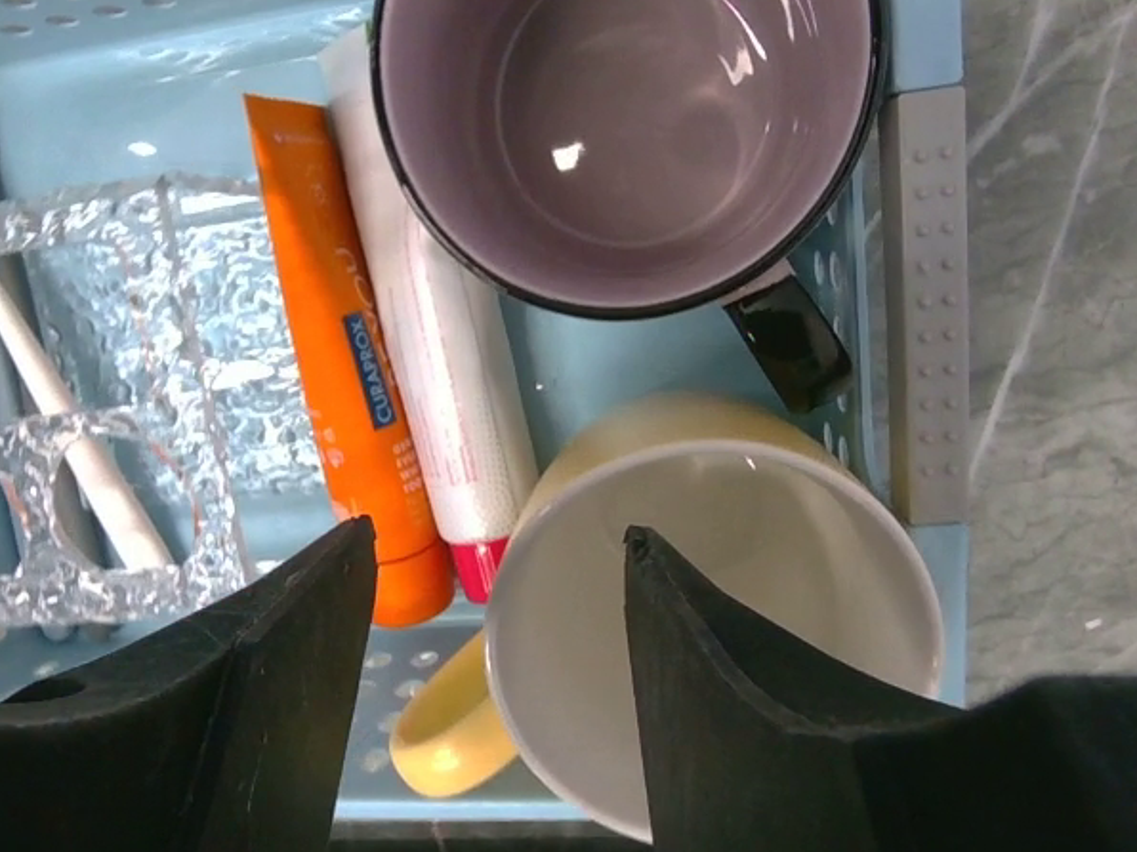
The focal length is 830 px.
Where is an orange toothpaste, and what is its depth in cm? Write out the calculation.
Position in the image: (351, 397)
Endpoints: (271, 99), (416, 622)
Span in the image = √((416 - 271)² + (622 - 99)²) = 543 px
Physical span ≈ 14.7 cm
Depth = focal length × physical span / span in the image = 830 × 14.7 / 543 = 22.5 cm
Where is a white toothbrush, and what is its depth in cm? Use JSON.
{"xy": [126, 525], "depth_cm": 27.0}
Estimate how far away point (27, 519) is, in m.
0.194
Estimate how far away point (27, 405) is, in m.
0.273
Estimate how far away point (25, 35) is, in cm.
23.2
